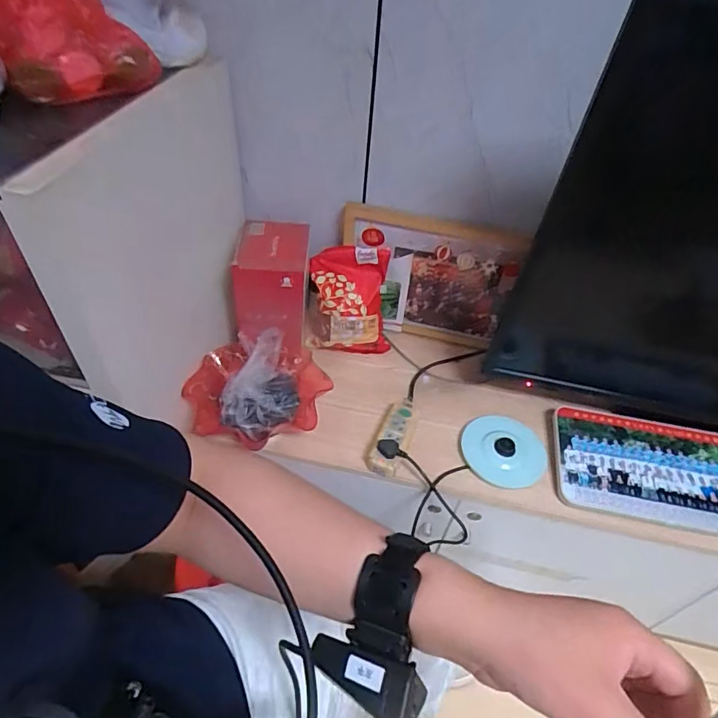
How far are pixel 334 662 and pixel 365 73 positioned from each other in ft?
2.782

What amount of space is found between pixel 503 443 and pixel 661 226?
912mm

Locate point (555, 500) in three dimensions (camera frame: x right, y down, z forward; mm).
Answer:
(337, 243, 841)

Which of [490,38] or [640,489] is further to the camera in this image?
[640,489]

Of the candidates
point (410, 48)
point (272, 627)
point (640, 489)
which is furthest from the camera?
point (640, 489)

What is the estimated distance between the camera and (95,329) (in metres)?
0.643

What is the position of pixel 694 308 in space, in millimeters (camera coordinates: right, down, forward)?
(1051, -158, 1530)

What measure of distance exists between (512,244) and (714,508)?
1.876 feet

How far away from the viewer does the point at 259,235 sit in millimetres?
944

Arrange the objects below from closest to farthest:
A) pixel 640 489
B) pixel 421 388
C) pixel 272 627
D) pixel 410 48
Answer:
pixel 272 627 < pixel 410 48 < pixel 640 489 < pixel 421 388

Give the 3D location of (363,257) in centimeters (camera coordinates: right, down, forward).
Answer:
(0.8, -20.2, 97.5)

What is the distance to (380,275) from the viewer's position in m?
0.974

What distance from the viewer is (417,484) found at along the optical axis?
2.797ft

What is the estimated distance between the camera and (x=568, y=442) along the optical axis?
0.902 metres

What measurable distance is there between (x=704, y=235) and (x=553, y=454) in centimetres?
97.7

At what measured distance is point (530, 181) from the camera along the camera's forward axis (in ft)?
3.015

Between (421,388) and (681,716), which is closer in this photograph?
(681,716)

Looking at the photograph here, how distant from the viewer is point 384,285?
1013mm

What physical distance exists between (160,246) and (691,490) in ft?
3.124

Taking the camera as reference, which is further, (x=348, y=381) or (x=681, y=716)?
(x=348, y=381)

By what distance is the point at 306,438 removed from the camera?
0.906m

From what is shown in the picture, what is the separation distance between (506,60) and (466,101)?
78 mm

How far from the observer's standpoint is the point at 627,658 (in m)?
0.263
